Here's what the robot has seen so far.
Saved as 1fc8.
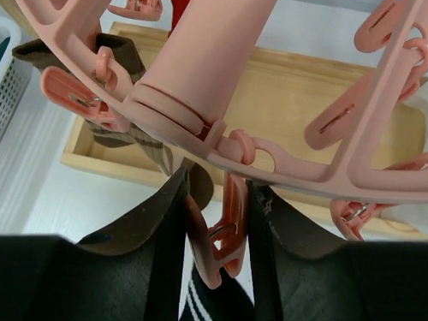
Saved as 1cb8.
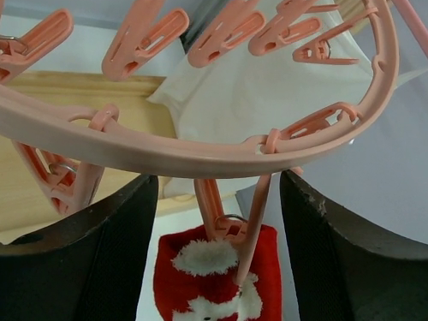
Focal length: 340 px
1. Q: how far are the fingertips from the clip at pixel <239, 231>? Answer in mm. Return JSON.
{"estimate_mm": 27}
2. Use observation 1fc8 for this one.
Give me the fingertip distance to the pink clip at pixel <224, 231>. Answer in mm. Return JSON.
{"estimate_mm": 28}
